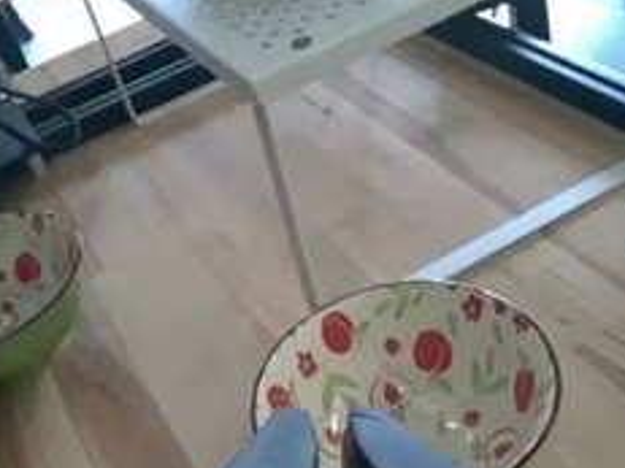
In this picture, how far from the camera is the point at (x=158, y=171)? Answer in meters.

0.630

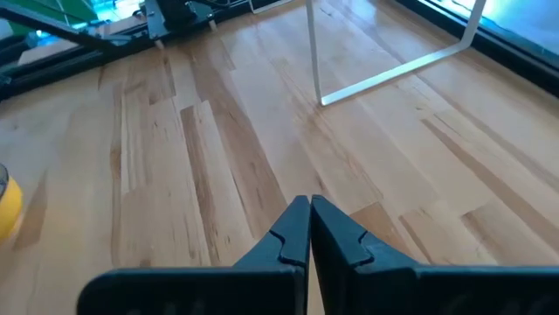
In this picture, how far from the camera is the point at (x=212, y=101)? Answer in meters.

0.413

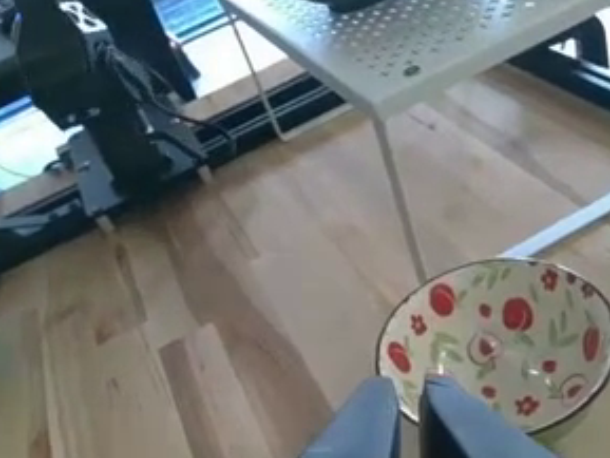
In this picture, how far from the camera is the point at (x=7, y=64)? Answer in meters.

1.037

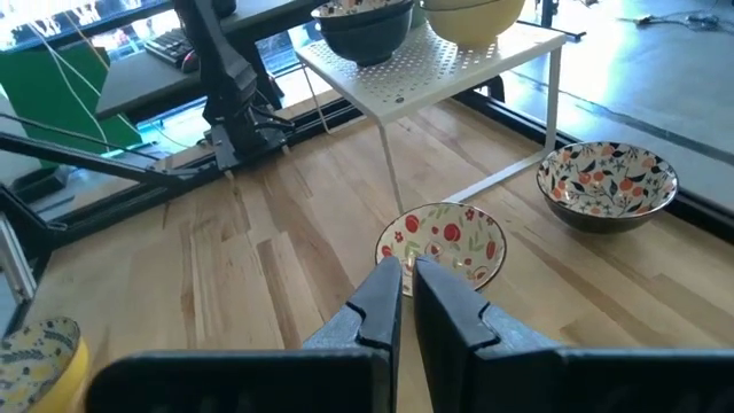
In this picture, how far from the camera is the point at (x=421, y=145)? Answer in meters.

0.590

